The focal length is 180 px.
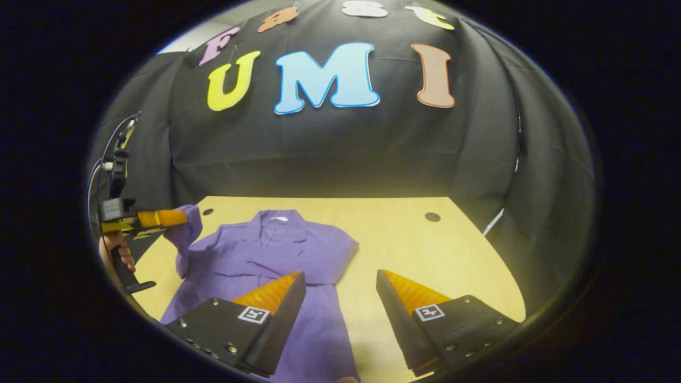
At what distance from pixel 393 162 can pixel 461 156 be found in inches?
11.00

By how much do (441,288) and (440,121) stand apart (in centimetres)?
56.9

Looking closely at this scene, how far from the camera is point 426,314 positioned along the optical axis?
61 mm

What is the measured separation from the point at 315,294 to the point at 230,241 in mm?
305

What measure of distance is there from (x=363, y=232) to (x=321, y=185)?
10.61 inches

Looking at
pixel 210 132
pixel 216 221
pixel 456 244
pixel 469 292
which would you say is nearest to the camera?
pixel 469 292

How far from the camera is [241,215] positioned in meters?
0.548

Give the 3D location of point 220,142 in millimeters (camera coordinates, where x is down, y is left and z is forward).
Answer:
(-267, 534, 580)

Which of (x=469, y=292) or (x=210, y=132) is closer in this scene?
(x=469, y=292)

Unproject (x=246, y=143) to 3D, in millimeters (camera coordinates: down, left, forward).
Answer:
(-233, 378, 576)

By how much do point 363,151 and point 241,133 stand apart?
1.587 feet

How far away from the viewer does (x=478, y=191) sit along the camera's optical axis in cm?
54.3

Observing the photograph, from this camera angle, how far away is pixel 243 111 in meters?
0.518

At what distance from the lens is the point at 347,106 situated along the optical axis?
0.464 metres

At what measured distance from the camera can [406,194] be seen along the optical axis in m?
0.640

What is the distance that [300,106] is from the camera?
1.604ft

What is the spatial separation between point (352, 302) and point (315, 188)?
0.476 m

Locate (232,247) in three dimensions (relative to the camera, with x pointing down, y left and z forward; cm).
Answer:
(15.9, 29.5, 37.5)

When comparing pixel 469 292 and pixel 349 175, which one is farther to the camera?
pixel 349 175

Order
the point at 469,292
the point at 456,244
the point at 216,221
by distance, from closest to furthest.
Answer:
the point at 469,292, the point at 456,244, the point at 216,221

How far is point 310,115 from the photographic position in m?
0.501

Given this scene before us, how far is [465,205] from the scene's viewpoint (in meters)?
0.594

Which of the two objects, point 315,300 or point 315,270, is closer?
point 315,300
